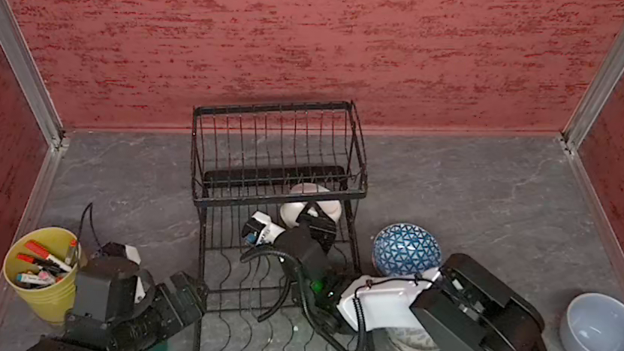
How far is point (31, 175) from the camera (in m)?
1.205
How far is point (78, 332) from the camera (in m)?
0.583
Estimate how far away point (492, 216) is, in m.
1.102
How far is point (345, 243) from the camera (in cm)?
102.5
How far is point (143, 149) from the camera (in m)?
1.207
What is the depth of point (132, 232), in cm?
106.8
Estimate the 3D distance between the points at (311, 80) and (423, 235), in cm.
41.5
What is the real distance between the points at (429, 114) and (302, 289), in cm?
62.7
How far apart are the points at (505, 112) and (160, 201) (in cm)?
78.3
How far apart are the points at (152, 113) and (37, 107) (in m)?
0.247
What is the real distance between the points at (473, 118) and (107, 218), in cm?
82.8
